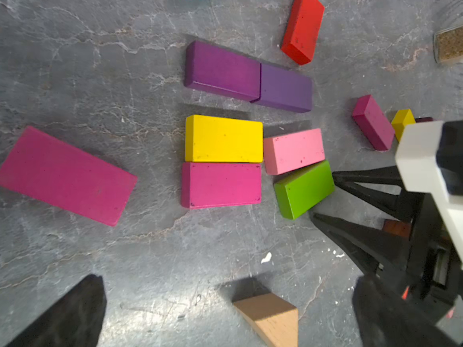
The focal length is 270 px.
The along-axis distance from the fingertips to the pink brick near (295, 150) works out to five inches.
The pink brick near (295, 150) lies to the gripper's right.
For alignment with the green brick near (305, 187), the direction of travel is right.
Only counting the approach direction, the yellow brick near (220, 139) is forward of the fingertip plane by four inches.
